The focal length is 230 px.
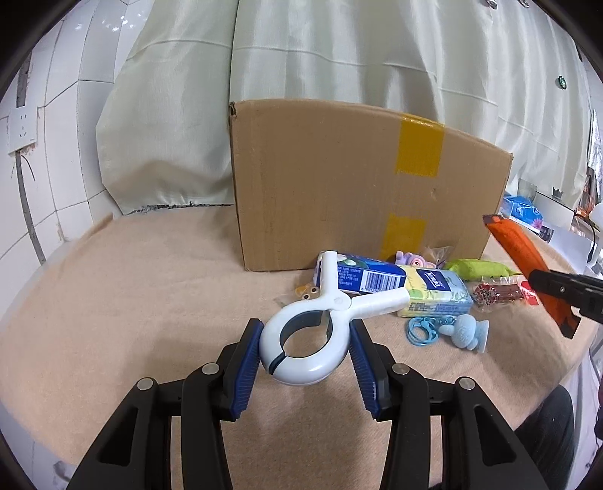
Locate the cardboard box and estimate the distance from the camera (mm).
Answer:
(340, 180), 190 mm

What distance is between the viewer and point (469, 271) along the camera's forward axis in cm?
21.8

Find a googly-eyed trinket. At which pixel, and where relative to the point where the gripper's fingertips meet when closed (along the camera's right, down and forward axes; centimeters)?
(307, 291), offset (0.2, -1.1, 6.4)

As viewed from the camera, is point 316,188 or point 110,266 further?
point 110,266

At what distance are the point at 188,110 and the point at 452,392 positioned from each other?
0.442m

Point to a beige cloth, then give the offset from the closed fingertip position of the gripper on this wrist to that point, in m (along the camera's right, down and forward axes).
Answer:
(132, 282), offset (-0.194, -0.013, 0.075)

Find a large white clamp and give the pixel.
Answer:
(312, 340)

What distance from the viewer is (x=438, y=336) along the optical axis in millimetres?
168

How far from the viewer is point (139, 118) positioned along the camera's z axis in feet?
0.802

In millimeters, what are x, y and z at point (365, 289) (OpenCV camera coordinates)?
(47, 21, 179)

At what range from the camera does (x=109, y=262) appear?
23.4cm

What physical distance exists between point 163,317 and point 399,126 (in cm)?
26.5

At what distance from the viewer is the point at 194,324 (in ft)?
0.558

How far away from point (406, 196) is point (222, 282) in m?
0.198

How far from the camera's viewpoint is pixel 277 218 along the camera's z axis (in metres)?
0.205

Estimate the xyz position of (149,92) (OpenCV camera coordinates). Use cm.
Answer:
(-24.5, -26.6, 22.4)

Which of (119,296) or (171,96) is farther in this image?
(171,96)

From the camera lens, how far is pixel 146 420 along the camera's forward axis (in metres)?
0.046

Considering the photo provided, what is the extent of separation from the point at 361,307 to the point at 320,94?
40.5 centimetres

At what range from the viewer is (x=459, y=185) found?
0.200 meters

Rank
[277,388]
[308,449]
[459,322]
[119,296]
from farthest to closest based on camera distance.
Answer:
[119,296], [459,322], [277,388], [308,449]
